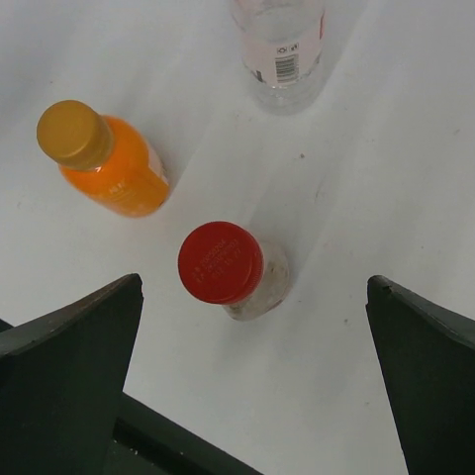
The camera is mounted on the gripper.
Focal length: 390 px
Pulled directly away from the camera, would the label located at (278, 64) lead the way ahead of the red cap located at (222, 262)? yes
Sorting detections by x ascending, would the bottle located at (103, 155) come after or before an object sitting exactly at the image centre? before
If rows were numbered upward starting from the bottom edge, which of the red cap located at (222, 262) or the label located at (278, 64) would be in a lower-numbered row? the red cap
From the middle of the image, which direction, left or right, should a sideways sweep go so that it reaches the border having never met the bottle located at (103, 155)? right
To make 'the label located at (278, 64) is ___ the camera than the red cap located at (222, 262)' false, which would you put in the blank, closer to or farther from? closer to
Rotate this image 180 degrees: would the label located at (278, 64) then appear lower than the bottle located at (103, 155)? yes
